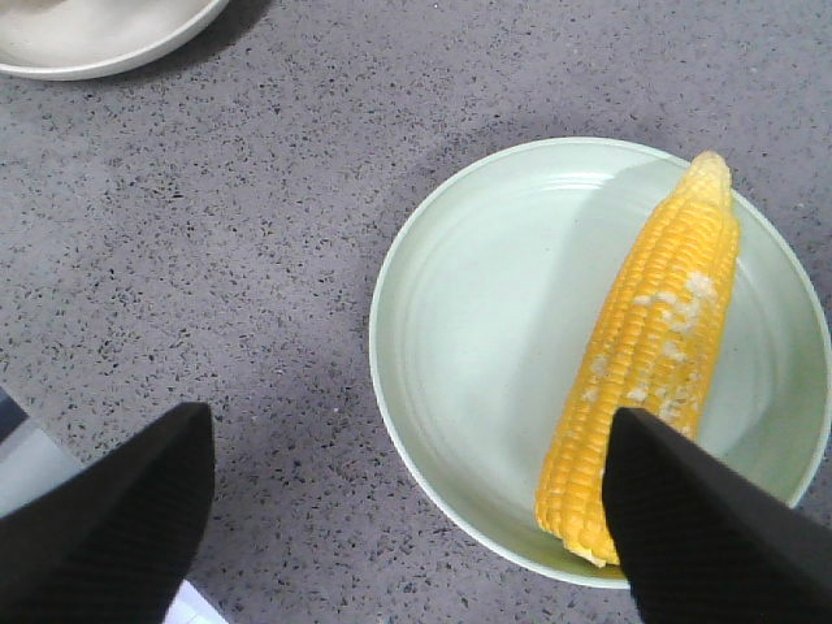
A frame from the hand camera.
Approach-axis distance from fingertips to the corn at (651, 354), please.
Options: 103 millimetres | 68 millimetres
103 millimetres
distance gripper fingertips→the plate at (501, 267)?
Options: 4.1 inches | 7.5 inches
7.5 inches
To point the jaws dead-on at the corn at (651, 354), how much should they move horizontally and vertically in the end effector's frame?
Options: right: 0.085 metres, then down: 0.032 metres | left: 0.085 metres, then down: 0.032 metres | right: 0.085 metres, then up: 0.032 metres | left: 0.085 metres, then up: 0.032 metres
right: 0.085 metres, then down: 0.032 metres
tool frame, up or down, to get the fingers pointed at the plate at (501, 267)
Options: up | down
down
